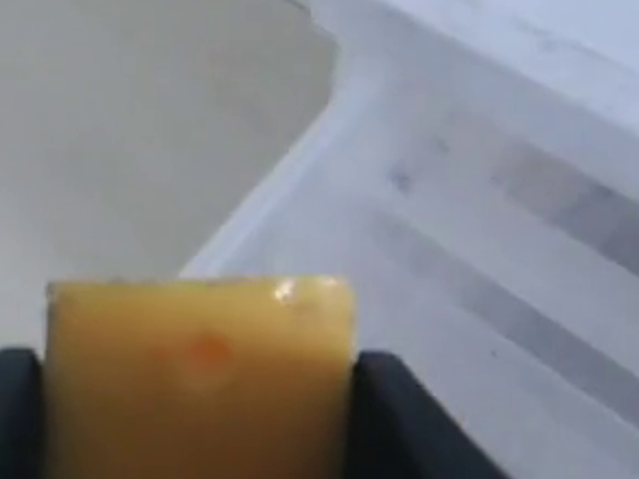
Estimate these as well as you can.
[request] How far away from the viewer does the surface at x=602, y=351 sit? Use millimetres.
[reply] approximately 300 mm
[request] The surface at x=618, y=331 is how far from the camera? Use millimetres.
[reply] approximately 296 mm
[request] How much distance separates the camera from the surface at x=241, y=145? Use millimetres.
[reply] approximately 566 mm
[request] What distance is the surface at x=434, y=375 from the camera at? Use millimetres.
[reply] approximately 346 mm
